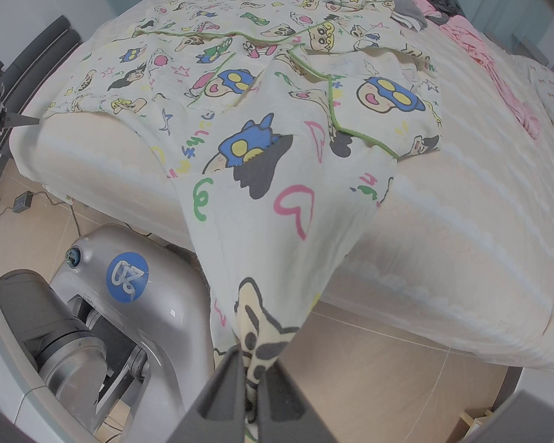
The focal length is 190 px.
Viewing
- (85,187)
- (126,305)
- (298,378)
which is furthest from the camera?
(298,378)

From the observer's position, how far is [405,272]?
14.3cm

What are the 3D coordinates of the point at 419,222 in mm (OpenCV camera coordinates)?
(116, -2, 144)

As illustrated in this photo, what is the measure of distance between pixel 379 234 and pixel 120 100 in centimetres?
29.8

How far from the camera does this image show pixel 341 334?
48.4cm

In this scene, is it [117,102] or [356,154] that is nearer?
[356,154]

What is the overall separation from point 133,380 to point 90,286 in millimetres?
243

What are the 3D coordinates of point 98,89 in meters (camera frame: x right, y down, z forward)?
(-0.243, -0.202, 0.180)

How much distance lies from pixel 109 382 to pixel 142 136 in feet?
1.541

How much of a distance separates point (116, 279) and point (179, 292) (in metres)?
0.127

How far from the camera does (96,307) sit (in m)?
0.257

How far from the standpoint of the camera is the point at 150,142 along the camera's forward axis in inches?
5.64

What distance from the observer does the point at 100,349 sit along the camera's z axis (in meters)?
0.150

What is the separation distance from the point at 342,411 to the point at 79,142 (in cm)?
85.1

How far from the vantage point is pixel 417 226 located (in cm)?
14.3

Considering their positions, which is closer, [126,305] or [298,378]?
[126,305]

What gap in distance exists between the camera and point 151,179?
0.510 feet

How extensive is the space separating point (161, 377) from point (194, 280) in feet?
0.616

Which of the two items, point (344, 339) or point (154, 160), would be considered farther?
point (344, 339)

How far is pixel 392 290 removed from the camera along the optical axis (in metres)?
0.149

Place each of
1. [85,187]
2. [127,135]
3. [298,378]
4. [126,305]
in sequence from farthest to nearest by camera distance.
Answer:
[298,378] → [126,305] → [85,187] → [127,135]

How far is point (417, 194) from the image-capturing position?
0.492 ft

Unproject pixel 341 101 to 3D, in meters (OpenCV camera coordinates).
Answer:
(0.052, -0.094, 0.141)
